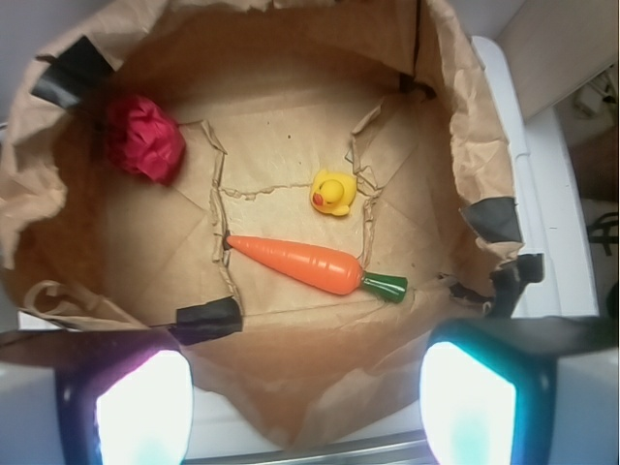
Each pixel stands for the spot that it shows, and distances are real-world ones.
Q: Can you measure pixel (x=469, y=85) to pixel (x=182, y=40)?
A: Roughly 17.1 cm.
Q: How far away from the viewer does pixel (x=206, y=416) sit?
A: 22.6 cm from the camera.
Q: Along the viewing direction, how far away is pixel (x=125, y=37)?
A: Roughly 15.8 cm from the viewpoint.
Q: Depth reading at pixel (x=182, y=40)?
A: Its depth is about 19.6 cm.
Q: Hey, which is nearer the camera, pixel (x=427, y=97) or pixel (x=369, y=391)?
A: Closer: pixel (x=369, y=391)
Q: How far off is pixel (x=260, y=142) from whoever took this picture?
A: Depth: 24.6 cm.
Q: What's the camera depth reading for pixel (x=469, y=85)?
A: About 13.2 cm.
